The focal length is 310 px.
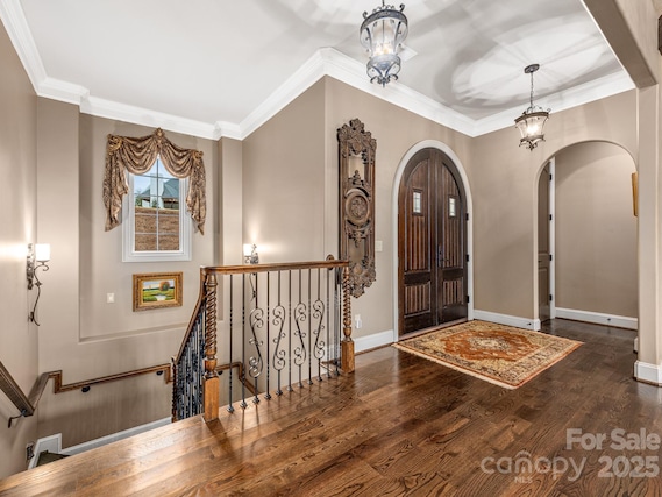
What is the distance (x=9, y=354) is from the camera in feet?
8.52

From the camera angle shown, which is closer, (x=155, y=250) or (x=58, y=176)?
(x=58, y=176)

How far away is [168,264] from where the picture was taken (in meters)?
4.68

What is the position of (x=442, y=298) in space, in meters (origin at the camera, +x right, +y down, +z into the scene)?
(1.57, 0.71, 4.50)

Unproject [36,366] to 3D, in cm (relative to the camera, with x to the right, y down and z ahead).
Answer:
(-343, 137, 342)

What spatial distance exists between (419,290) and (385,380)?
1.70m

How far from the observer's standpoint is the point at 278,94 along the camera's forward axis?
3.91 meters

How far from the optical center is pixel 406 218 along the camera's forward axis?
403cm

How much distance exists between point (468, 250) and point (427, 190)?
1.30 m

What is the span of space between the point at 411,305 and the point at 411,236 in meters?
0.88

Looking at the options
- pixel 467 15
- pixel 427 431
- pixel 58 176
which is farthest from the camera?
pixel 58 176

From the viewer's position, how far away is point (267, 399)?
91.8 inches

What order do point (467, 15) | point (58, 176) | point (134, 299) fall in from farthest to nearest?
point (134, 299)
point (58, 176)
point (467, 15)

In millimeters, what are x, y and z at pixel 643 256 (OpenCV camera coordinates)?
(2645, 70, 2793)

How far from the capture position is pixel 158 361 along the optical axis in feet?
14.5

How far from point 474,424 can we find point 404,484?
2.60 ft

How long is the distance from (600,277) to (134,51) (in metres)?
6.69

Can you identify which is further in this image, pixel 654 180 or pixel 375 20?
pixel 654 180

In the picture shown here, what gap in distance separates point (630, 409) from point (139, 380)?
208 inches

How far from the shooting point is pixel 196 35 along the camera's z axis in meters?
2.84

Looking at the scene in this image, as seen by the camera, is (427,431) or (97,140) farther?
(97,140)

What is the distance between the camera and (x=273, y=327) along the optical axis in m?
3.98

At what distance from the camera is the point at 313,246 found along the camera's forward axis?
334cm
